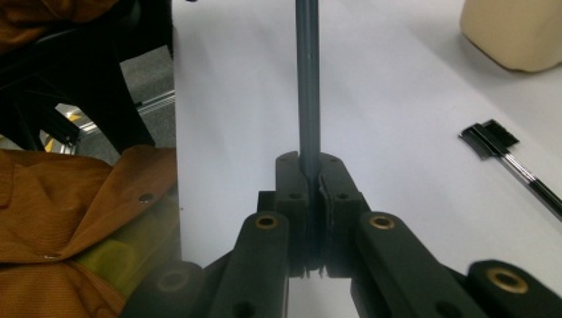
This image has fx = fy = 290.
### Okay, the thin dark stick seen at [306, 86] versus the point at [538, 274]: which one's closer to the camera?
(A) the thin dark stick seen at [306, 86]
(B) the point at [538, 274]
(A) the thin dark stick seen at [306, 86]

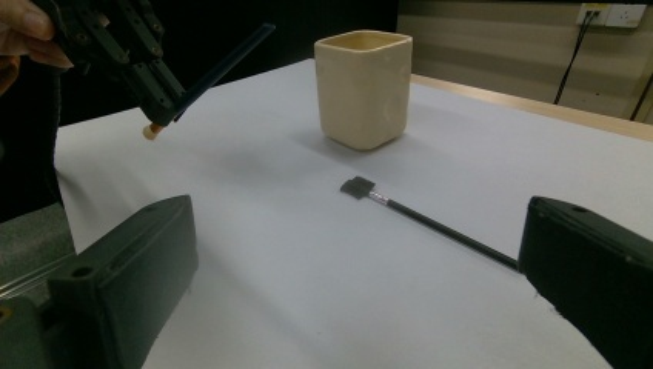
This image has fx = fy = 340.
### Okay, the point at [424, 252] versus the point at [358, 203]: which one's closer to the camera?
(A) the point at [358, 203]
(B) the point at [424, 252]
(B) the point at [424, 252]

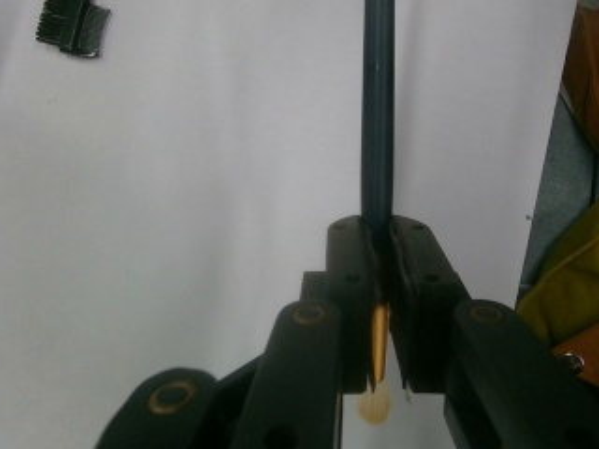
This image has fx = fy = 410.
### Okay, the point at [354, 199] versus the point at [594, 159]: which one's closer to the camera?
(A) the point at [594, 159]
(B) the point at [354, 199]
(B) the point at [354, 199]

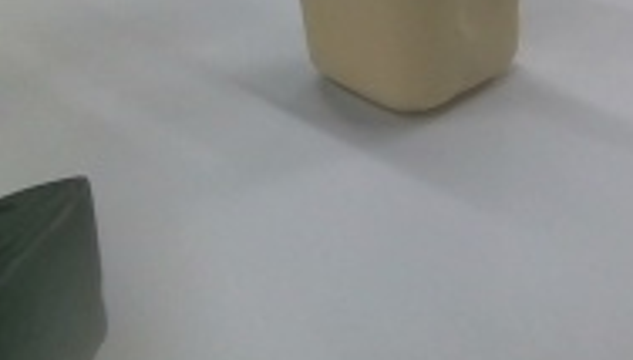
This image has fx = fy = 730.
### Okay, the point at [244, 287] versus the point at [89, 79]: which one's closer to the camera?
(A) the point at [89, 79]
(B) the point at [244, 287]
(B) the point at [244, 287]

